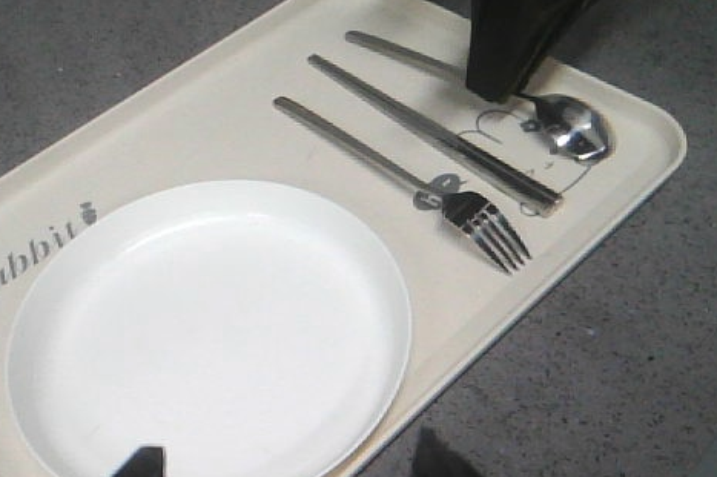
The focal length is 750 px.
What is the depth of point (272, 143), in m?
0.44
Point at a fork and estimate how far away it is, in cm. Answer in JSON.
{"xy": [478, 220], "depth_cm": 36.9}
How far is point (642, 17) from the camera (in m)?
0.47
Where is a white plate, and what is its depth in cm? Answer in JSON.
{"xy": [223, 324], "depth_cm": 36.4}
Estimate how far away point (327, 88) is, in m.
0.46
